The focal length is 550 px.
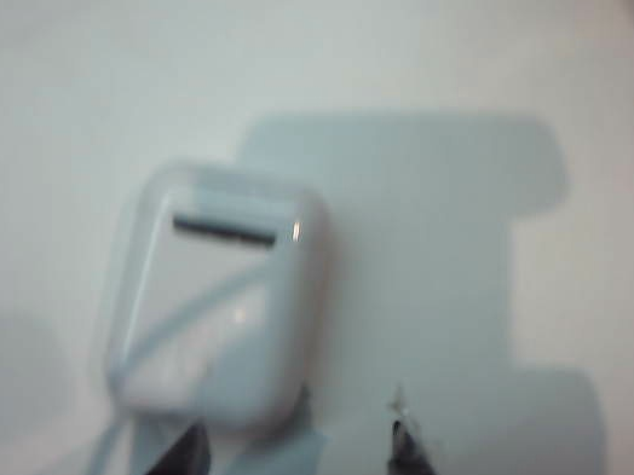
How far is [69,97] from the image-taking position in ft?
0.486

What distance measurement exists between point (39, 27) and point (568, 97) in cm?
14.2

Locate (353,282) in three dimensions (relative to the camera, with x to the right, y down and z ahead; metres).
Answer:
(0.010, 0.012, 0.141)

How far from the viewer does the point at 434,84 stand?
0.478 ft

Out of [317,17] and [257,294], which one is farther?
[317,17]

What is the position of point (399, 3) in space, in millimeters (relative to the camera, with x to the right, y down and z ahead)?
(23, -64, 148)

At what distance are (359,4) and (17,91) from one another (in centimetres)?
9.3

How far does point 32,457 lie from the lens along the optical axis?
0.139m

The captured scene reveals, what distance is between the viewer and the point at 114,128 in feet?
0.483

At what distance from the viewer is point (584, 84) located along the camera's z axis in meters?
0.145

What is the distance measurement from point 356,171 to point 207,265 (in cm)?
4.8

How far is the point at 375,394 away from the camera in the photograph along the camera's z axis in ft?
0.454

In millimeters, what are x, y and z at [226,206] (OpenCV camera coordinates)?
(-20, -7, 122)

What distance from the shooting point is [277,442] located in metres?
0.138

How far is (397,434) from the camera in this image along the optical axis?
0.137m

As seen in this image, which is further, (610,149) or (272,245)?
(610,149)

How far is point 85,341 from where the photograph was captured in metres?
0.142

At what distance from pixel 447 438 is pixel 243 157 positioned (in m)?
0.088

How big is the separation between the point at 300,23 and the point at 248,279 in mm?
74

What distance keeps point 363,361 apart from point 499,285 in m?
0.040

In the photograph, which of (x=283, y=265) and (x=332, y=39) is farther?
(x=332, y=39)
